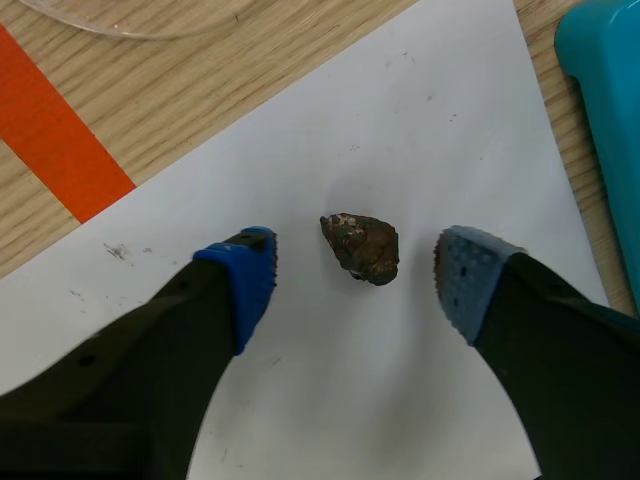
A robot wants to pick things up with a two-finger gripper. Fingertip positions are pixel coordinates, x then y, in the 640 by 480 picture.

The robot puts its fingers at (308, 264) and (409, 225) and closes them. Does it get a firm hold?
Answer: Yes

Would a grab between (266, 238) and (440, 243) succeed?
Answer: Yes

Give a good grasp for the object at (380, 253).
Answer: [[306, 274], [415, 207]]

